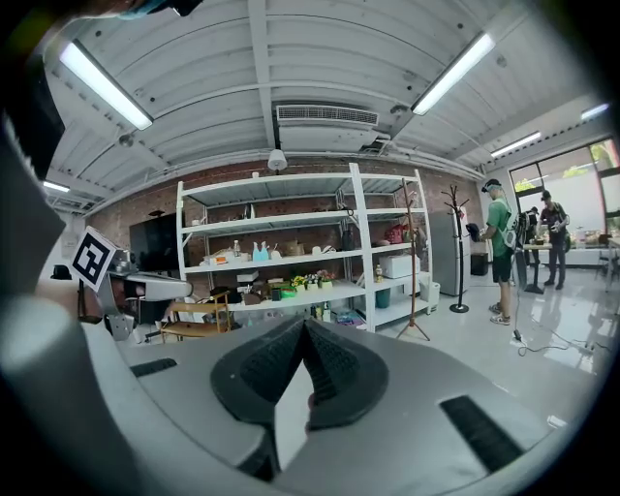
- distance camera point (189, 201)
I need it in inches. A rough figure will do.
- 72 inches
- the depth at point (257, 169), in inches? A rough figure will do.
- 77 inches
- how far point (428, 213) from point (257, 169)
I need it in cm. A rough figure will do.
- 300 centimetres
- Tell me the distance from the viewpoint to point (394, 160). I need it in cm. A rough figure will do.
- 216 centimetres
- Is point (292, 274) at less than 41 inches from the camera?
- No
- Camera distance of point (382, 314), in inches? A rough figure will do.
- 64 inches
